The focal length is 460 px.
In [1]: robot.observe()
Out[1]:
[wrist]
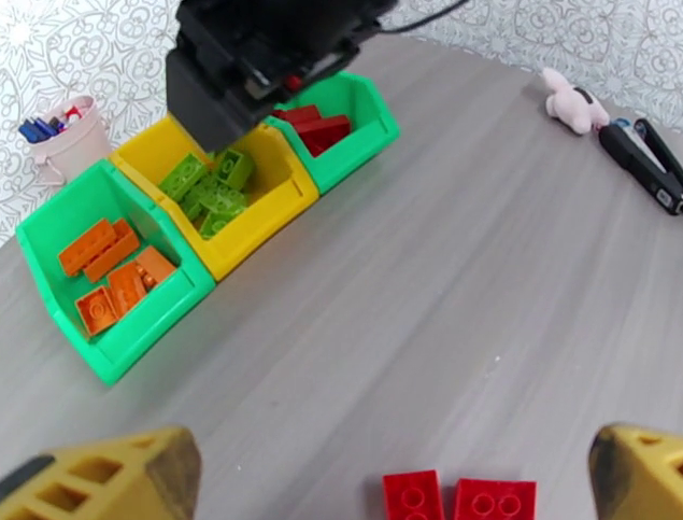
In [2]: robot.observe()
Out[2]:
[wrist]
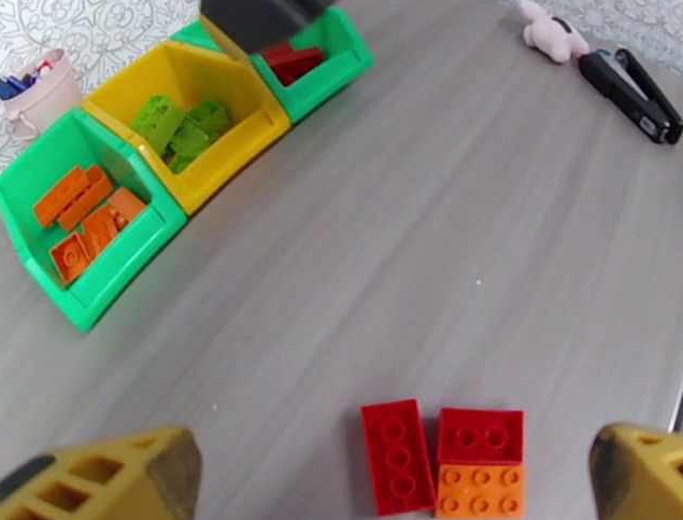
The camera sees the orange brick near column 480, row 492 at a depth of 8 in.
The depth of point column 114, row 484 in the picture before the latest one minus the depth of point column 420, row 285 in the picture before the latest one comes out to -11 in.
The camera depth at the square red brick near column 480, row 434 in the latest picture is 9 in.
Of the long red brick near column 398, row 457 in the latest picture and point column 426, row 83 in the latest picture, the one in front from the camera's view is the long red brick near column 398, row 457 in the latest picture.
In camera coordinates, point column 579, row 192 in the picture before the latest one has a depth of 16 in.
